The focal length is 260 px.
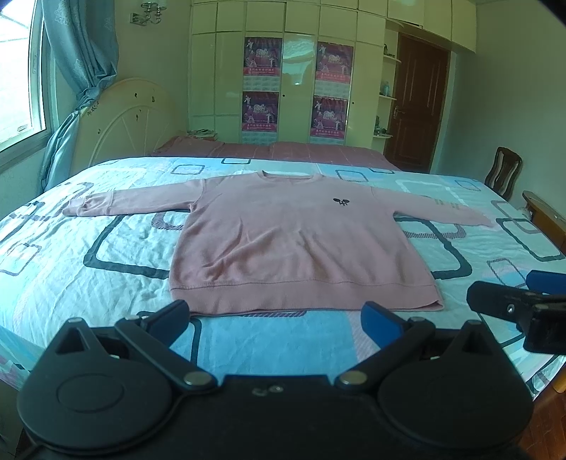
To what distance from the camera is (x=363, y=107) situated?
254.7cm

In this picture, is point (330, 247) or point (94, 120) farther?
point (94, 120)

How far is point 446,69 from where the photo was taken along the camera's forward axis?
2.48m

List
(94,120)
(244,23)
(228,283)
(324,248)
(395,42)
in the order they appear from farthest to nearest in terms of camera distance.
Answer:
(395,42) > (244,23) > (94,120) > (324,248) > (228,283)

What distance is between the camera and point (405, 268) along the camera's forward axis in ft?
1.49

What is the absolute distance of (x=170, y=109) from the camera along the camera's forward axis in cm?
203.2

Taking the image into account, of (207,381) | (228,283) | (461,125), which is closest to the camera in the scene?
(207,381)

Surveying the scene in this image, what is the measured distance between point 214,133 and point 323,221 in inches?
97.96

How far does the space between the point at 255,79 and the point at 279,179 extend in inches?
87.39

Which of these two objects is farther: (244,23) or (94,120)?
(244,23)

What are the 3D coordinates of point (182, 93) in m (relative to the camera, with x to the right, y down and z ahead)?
(-0.977, -1.531, 2.290)

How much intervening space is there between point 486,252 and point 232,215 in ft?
2.12

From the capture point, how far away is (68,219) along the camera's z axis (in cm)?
51.0

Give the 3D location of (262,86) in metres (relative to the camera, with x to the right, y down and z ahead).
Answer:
(-0.156, -1.634, 2.447)

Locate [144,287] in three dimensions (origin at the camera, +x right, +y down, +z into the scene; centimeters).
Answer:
(-21.4, 7.5, 38.3)

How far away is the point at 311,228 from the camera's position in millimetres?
559

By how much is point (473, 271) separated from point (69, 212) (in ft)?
3.22

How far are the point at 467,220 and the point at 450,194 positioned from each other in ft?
0.71

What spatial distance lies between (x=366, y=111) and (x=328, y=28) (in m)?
1.03

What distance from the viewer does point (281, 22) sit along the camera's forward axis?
6.611 feet

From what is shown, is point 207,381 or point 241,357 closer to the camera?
point 207,381

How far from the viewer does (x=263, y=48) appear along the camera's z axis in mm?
2194

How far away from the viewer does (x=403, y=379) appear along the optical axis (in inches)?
2.19
